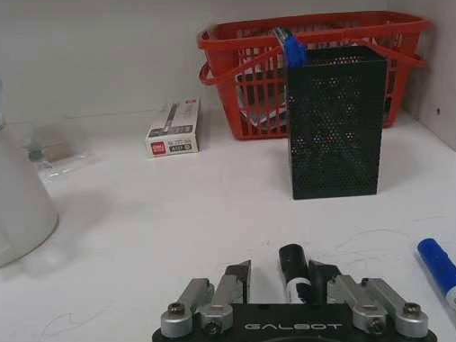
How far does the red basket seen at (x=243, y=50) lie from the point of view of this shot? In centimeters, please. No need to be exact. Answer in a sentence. From the lens, the red basket seen at (x=243, y=50) is about 36 cm away.
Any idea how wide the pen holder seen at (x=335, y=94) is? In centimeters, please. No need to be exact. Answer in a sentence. The real-world width of the pen holder seen at (x=335, y=94) is close to 7 cm.
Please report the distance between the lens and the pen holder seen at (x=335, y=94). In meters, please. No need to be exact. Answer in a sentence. Along the camera's viewing axis, the pen holder seen at (x=335, y=94) is 0.25 m out.
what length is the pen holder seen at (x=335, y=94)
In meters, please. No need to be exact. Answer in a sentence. The physical length of the pen holder seen at (x=335, y=94) comes to roughly 0.13 m.
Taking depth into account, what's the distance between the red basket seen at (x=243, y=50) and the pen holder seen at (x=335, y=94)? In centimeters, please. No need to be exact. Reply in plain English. Straight-line distance, the red basket seen at (x=243, y=50) to the pen holder seen at (x=335, y=94): 15 cm.
